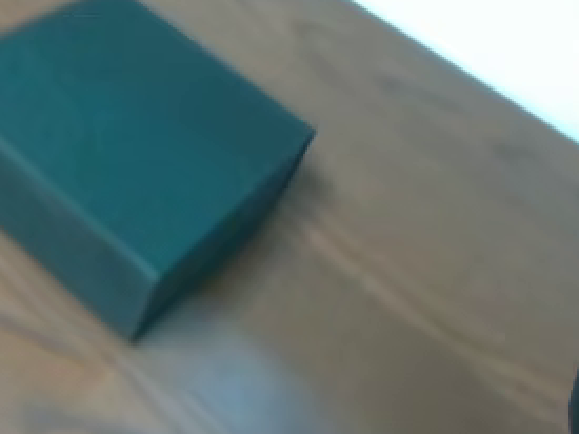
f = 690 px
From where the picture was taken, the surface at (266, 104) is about 0.488m away.
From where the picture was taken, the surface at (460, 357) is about 0.524m away.
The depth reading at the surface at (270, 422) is 0.439m.
